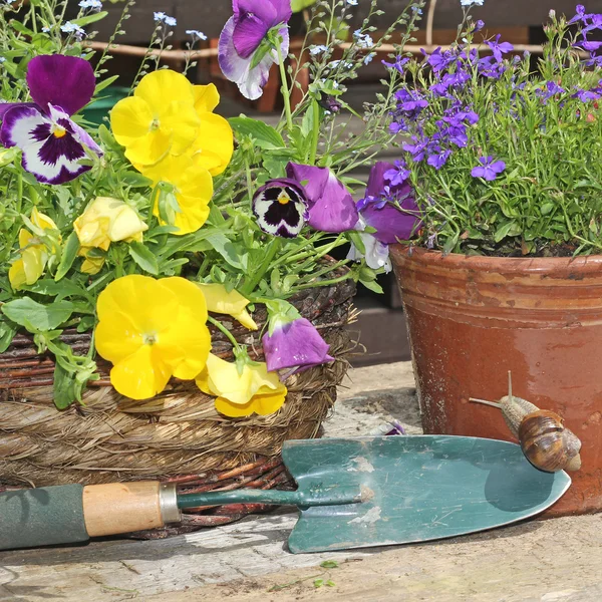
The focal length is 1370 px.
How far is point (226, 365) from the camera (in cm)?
77.8
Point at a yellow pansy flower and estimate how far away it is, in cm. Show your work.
Location: (152, 332)
Opposite edges: (141, 398), (159, 280)
Apparent size = sqrt((159 - 141)**2 + (398 - 280)**2) = 119 px
Physical size ~ 6.5 cm
Distance = focal length * physical size / apparent size = 1370 * 6.5 / 119 = 74.8 cm
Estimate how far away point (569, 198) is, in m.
0.800
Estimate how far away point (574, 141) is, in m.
0.802
